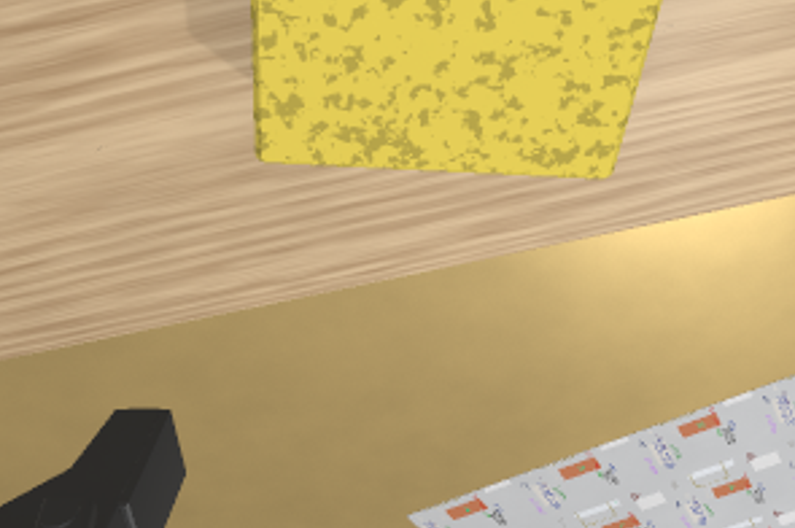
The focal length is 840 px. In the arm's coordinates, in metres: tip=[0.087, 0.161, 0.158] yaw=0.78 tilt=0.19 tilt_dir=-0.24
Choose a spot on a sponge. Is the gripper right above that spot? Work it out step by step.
Sponge: pixel (446, 33)
Where the gripper would land: (443, 71)
Offset right in the image ≈ 0.001 m
Offset up in the image ≈ 0.012 m
Image right, in the arm's axes = (cos(yaw), sin(yaw)) = (cos(0.78), sin(0.78)) = (0.711, 0.703)
Image up, in the arm's axes = (-sin(yaw), cos(yaw)) = (-0.703, 0.711)
Move = offset right × image right + offset up × image up = 0.001 × (0.711, 0.703) + 0.012 × (-0.703, 0.711) = (-0.008, 0.009) m
Target = tip + move = (0.087, 0.161) + (-0.008, 0.009) = (0.079, 0.170) m
Distance to move = √((-0.008)² + 0.009²) = 0.012 m
Lined up (within 0.02 m)? 0.012 < 0.02, so yes
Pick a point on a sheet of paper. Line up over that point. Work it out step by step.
Sheet of paper: pixel (723, 494)
Where the gripper would land: (443, 71)
Offset right in the image ≈ 0.136 m
Offset up in the image ≈ -0.285 m
Image right, in the arm's axes = (cos(yaw), sin(yaw)) = (cos(0.78), sin(0.78)) = (0.711, 0.703)
Image up, in the arm's axes = (-sin(yaw), cos(yaw)) = (-0.703, 0.711)
Move = offset right × image right + offset up × image up = 0.136 × (0.711, 0.703) + (-0.285) × (-0.703, 0.711) = (0.297, -0.107) m
Target = tip + move = (0.087, 0.161) + (0.297, -0.107) = (0.384, 0.054) m
Distance to move = √(0.297² + (-0.107)²) = 0.316 m
Lined up before moving (within 0.02 m)? 0.316 ≥ 0.02, so no
